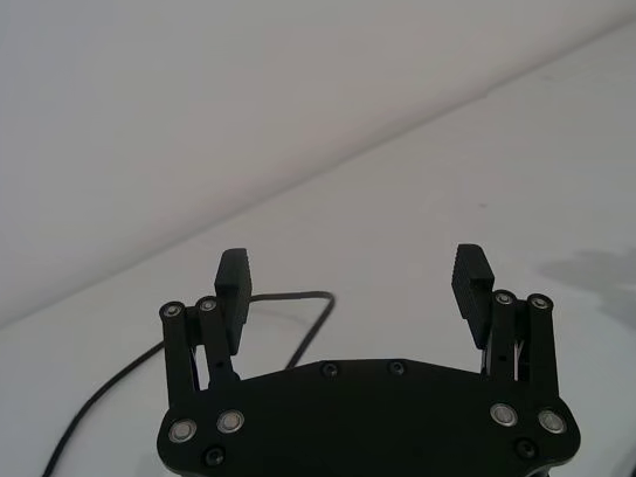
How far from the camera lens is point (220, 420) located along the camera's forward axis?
109 millimetres

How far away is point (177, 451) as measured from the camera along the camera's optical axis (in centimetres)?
10.3

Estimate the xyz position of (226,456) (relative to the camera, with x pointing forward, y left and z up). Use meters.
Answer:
(0.102, 0.020, -0.047)

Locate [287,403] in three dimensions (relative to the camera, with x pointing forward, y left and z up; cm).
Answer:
(11.1, 0.7, -3.9)

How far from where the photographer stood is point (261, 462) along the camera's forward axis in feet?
0.329

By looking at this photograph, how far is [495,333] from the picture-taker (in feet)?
0.470

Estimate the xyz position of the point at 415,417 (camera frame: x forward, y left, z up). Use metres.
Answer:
(0.107, -0.023, -0.042)

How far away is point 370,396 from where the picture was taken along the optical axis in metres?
0.111

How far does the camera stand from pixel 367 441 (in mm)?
103

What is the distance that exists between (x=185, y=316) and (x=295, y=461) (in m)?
0.070

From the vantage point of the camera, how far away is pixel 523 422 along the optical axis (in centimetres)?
10.6

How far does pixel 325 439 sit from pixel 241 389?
0.97 inches

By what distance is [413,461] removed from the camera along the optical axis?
99mm

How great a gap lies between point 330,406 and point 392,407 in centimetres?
1.5

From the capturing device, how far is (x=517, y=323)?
0.148 m

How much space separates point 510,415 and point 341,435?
1.58 inches
